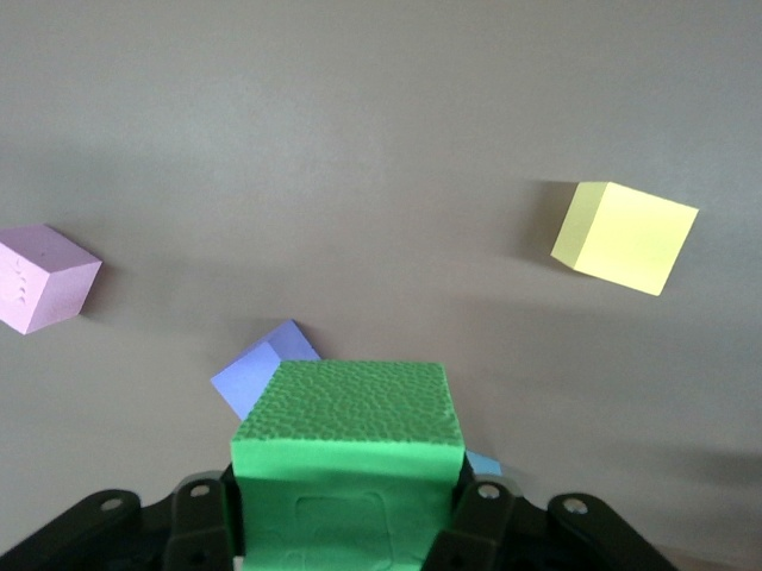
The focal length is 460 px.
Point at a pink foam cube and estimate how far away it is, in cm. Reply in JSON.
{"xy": [49, 273], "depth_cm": 35.5}
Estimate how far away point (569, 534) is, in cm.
9.8
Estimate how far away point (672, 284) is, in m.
0.37
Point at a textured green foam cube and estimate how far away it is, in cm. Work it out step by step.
Position in the image: (350, 449)
Endpoints: (233, 465), (461, 465)
Span in the image = 461 - 233 = 228 px
Physical span ≈ 5.8 cm
Distance from the camera = focal length × physical span / span in the image = 460 × 5.8 / 228 = 11.7 cm
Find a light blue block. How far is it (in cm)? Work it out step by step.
Position in the image: (242, 381)
Endpoints: (225, 399), (304, 337)
Span in the image = √((304 - 225)² + (399 - 337)²) = 100 px
Physical span ≈ 8.0 cm
Distance from the camera = focal length × physical span / span in the image = 460 × 8.0 / 100 = 36.8 cm
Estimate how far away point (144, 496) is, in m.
0.47
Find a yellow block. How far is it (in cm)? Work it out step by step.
Position in the image: (623, 234)
Endpoints: (566, 217), (677, 252)
Span in the image = √((677 - 566)² + (252 - 217)²) = 116 px
Physical span ≈ 7.8 cm
Distance from the camera = focal length × physical span / span in the image = 460 × 7.8 / 116 = 30.9 cm
